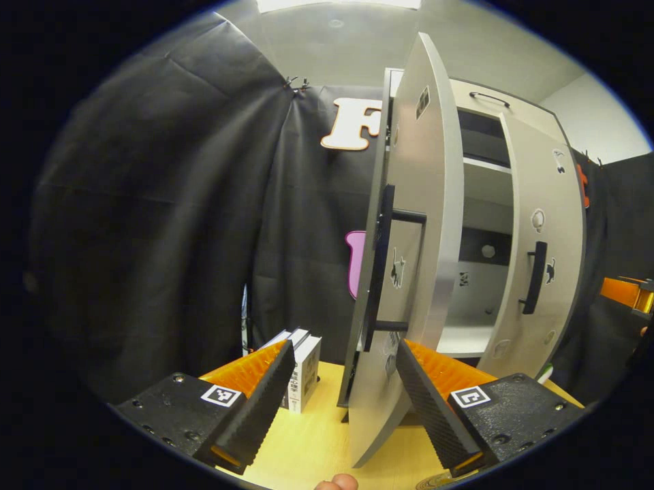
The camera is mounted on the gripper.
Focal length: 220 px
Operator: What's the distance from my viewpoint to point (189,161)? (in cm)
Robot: That's 38 centimetres.
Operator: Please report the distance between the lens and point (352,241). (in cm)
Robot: That's 71 centimetres.
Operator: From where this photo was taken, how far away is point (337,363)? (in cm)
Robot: Estimated at 74 centimetres.
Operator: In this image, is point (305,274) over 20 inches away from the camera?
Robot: Yes.
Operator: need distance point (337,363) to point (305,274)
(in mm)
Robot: 427 millimetres or so.
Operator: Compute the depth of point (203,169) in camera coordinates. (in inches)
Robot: 17 inches, roughly.
